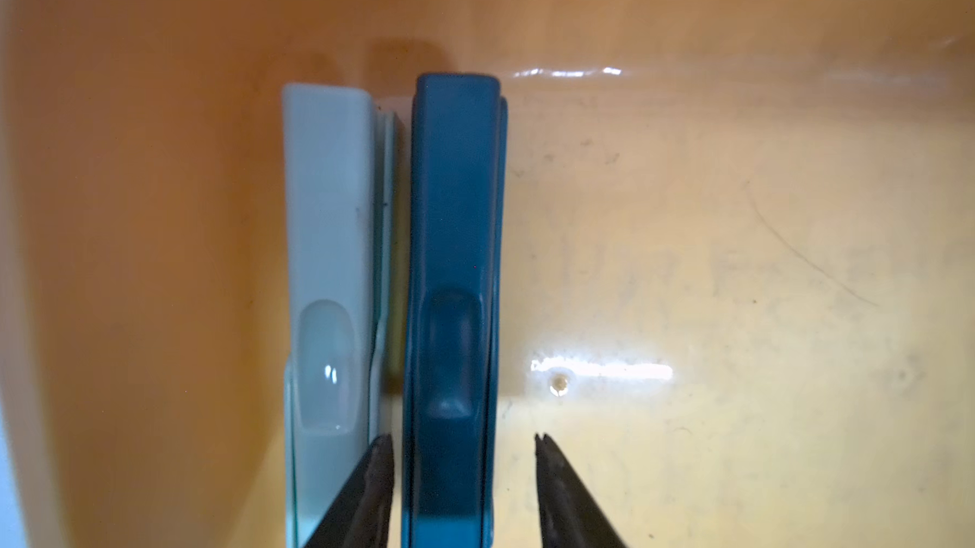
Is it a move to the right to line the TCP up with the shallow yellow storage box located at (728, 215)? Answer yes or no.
Yes.
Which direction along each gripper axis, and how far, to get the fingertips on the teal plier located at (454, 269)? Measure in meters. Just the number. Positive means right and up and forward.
(-0.001, 0.044, 0.016)
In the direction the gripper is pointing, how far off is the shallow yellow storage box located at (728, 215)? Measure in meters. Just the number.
0.052
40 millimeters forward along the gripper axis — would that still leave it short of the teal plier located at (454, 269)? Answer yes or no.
No.
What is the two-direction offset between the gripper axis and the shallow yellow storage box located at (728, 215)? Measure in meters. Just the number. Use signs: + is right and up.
(0.090, 0.043)
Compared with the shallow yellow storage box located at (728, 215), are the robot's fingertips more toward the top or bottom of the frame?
Bottom.
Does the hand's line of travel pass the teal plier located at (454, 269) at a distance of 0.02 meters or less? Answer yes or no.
No.
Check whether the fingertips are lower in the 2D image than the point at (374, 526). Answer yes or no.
No.
